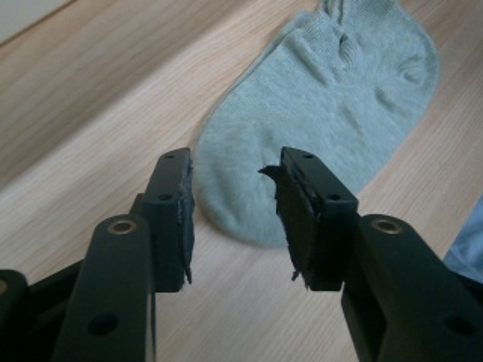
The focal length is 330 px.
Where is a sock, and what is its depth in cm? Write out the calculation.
Position in the image: (329, 98)
Opposite edges: (252, 65), (375, 174)
Size in the image = √((375 − 252)² + (174 − 65)²) = 164 px
Physical size ≈ 8.7 cm
Distance = focal length × physical size ÷ size in the image = 330 × 8.7 ÷ 164 = 17.5 cm
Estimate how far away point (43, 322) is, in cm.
6.2
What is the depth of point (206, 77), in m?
0.151
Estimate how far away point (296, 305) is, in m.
0.150
